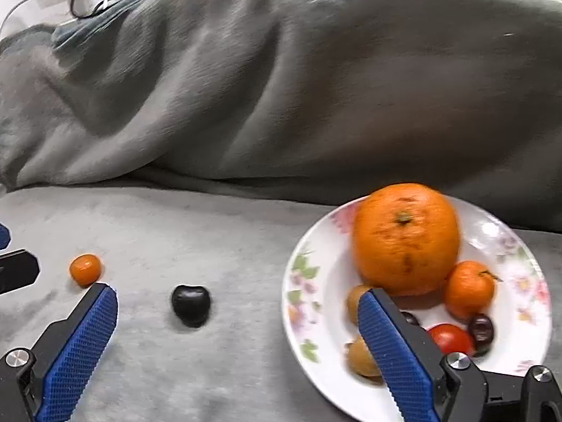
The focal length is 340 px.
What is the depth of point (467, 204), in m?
0.215
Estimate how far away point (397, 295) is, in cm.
18.6
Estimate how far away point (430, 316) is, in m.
0.185
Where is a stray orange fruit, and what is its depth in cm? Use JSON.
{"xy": [84, 269], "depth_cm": 25.2}
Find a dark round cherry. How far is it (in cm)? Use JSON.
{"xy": [191, 301], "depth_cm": 21.3}
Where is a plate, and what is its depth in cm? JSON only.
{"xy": [321, 274], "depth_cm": 21.1}
